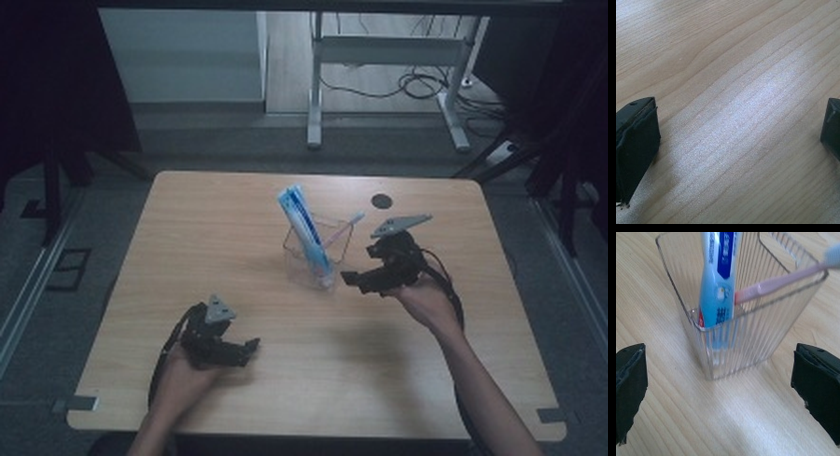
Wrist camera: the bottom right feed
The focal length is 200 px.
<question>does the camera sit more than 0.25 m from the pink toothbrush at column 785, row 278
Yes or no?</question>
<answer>No</answer>
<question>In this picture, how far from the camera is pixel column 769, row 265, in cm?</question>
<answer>It's roughly 18.7 cm from the lens.</answer>
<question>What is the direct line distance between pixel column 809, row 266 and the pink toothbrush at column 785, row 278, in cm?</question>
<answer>roughly 1.7 cm</answer>
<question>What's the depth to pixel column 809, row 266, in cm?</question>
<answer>Maybe 14.1 cm.</answer>
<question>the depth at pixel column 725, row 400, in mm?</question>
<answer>Somewhere near 208 mm.</answer>
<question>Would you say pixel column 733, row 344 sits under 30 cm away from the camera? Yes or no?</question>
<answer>Yes</answer>
